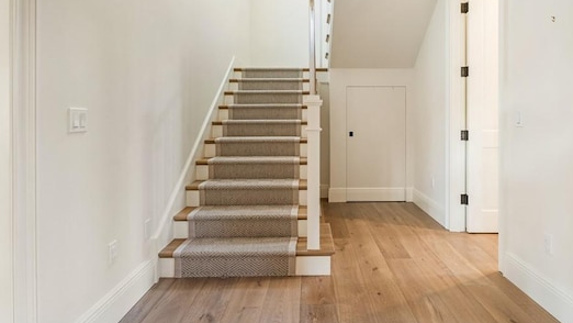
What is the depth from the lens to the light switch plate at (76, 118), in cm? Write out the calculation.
Edges: (77, 107), (77, 132)
Real size parallel to the image plane ≈ 10.8 cm
Size in pixels = 132 − 107 = 25 px
Focal length ≈ 360 px
Depth = focal length × real size ÷ size in pixels = 360 × 10.8 ÷ 25 = 155.5 cm
